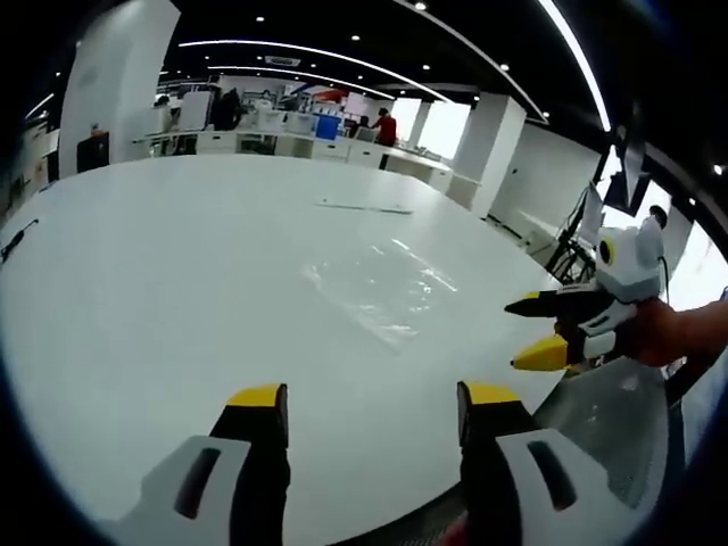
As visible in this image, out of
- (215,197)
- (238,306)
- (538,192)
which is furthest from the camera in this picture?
(538,192)

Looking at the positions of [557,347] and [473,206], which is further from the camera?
[473,206]

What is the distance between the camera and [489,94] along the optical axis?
3.189 m

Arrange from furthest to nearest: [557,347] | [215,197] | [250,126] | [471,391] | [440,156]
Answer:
1. [440,156]
2. [250,126]
3. [215,197]
4. [557,347]
5. [471,391]

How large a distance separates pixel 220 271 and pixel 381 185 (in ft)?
2.391

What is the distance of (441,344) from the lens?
28.8 centimetres

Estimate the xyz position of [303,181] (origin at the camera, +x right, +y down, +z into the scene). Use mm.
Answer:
(-203, -279, 678)

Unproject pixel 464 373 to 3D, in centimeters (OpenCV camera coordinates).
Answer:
(11.4, 12.0, 25.5)

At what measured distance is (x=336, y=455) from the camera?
14.9cm

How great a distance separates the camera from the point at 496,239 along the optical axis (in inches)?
30.50

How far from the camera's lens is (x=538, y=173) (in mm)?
3653

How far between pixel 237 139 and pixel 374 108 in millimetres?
5642

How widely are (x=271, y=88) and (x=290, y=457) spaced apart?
736.9 cm

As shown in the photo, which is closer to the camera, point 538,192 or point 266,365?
point 266,365

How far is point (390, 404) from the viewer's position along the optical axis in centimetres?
20.3

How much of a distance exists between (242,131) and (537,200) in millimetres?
4939

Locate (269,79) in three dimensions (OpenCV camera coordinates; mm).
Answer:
(-2729, -5256, 4496)

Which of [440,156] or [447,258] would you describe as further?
[440,156]

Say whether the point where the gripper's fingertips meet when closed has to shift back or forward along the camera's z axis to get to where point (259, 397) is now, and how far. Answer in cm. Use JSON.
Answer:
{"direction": "back", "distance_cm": 4.3}

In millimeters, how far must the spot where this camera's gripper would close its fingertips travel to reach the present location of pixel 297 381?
108

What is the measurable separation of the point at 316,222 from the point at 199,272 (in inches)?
10.26

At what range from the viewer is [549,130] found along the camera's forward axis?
320.5cm

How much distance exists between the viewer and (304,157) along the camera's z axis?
7.882 feet

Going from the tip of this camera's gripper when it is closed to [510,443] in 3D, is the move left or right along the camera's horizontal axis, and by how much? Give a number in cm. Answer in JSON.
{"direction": "right", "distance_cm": 4.7}

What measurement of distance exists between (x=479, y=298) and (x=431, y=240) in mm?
205

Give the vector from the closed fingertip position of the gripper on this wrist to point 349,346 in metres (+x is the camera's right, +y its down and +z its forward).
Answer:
(-0.019, 0.028, 0.125)

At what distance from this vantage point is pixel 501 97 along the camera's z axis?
9.846 feet
